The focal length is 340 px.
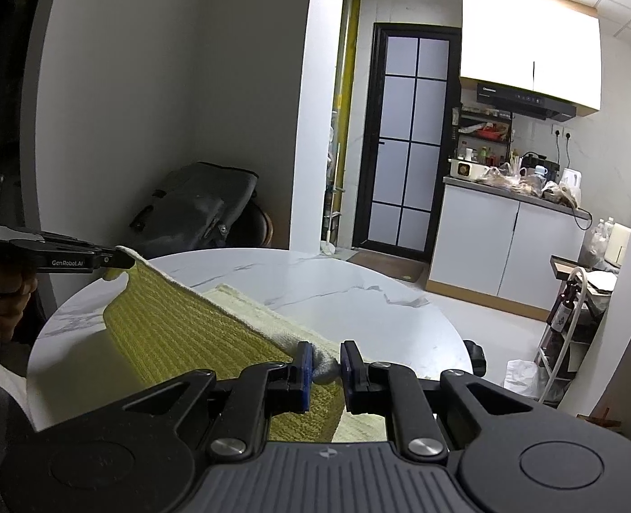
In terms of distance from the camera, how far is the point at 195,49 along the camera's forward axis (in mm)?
1030

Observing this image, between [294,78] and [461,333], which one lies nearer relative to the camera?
[294,78]

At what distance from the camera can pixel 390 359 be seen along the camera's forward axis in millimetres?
365

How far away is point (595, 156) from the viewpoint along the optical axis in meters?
1.73

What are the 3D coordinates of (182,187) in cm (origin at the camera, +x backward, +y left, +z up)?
(-98.5, 42.1, 22.0)

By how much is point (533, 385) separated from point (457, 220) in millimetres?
1129

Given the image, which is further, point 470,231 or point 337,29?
point 470,231

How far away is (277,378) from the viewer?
0.10m

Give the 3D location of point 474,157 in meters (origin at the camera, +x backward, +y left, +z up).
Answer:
(-2.075, -1.097, 0.697)

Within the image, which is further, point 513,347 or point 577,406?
point 513,347

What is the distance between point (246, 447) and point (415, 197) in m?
2.68

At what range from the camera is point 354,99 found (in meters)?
2.48

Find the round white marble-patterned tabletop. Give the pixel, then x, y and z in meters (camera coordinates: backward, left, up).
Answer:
(354, 294), at (-0.517, -0.061, -0.059)

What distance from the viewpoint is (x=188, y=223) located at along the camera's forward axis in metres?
0.92

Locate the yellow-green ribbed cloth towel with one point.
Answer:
(188, 325)

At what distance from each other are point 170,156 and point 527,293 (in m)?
2.12

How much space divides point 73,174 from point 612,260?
259.6cm

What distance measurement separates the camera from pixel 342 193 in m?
2.77

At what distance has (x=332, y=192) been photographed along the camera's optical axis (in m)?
2.64
